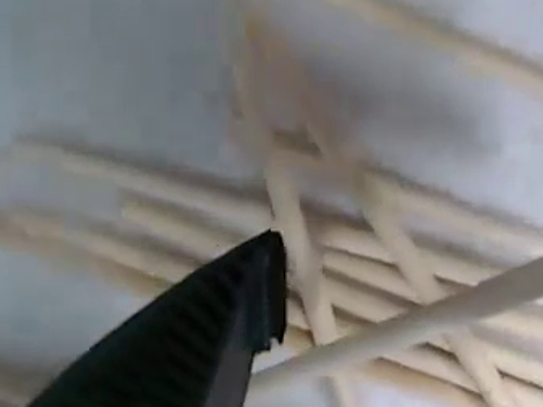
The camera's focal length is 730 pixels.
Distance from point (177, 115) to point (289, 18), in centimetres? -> 3.5
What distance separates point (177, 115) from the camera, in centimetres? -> 17.2
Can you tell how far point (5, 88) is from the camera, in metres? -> 0.179
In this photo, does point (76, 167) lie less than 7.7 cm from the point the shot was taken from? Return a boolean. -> false
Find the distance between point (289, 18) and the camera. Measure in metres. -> 0.162
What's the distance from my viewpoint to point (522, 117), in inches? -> 6.1
